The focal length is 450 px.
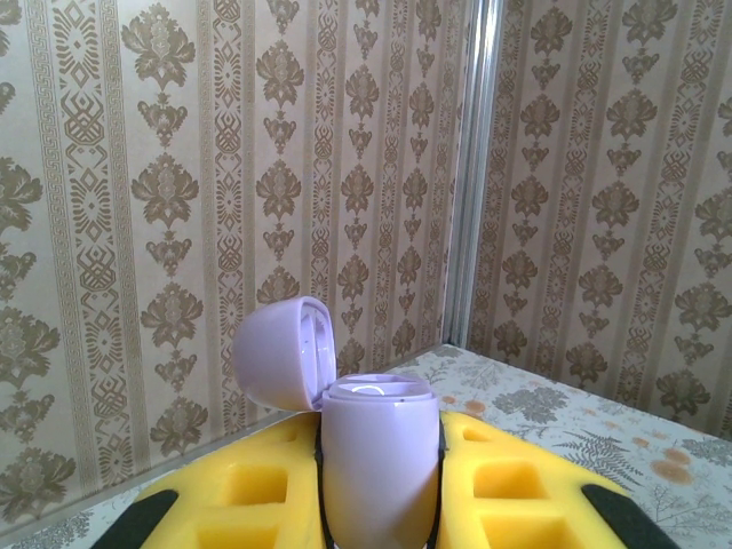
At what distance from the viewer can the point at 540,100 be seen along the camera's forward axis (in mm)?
756

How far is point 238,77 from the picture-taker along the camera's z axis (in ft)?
1.598

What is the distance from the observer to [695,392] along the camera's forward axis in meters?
0.661

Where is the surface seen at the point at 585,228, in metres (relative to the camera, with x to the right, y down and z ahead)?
(0.357, -0.078, 0.736)

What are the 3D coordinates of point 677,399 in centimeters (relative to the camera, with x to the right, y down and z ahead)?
(47.3, 19.2, 67.8)

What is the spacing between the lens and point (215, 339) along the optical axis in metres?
0.533

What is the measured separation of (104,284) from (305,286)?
0.257 m

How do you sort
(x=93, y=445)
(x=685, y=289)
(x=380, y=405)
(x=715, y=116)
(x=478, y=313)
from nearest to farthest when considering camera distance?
(x=380, y=405) < (x=93, y=445) < (x=715, y=116) < (x=685, y=289) < (x=478, y=313)

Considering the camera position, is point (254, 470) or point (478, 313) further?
point (478, 313)

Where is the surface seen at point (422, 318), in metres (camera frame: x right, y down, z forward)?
(0.102, 0.083, 0.862)

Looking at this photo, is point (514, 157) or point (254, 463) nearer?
point (254, 463)

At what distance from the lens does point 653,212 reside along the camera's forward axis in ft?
2.187

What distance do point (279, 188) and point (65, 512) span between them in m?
0.400

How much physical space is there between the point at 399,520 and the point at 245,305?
0.512 meters

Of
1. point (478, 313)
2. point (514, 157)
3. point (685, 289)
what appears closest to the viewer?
point (685, 289)

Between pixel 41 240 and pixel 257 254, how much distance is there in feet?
0.736

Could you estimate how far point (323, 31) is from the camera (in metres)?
0.556

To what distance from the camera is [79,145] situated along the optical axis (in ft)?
1.287

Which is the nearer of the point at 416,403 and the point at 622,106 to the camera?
the point at 416,403

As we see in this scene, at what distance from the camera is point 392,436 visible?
0.068 metres

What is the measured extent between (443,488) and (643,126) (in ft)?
2.499

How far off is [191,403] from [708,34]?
0.825 m

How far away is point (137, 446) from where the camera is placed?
485 millimetres
